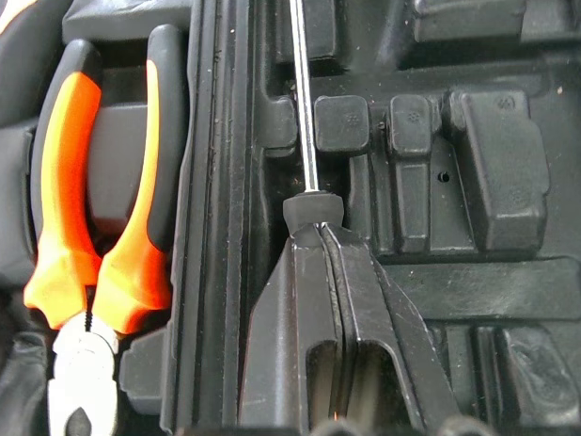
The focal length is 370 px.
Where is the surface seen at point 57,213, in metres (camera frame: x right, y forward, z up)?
(-0.073, 0.115, 0.001)

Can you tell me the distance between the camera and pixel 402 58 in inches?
5.10

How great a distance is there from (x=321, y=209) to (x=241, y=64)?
0.055 m

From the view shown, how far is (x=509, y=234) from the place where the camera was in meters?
0.101

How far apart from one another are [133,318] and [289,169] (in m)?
0.064

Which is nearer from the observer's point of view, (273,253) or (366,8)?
(273,253)

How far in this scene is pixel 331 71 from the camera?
134mm

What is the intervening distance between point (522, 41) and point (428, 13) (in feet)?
0.109

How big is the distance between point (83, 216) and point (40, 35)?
7.4 cm

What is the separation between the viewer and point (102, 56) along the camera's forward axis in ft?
0.454

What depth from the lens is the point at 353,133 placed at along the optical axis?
11.2cm

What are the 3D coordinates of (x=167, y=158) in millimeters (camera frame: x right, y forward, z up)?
(-38, 114, 18)

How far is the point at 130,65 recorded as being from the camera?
0.459 feet

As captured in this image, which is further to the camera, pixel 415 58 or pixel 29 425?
pixel 415 58

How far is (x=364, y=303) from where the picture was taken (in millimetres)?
65

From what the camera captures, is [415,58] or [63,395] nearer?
[63,395]

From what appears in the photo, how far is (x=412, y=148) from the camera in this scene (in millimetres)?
108

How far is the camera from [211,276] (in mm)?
103

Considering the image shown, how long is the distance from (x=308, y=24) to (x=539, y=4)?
77mm

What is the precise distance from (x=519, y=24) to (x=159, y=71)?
118 millimetres

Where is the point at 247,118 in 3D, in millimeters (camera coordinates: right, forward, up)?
(-13, 113, 31)
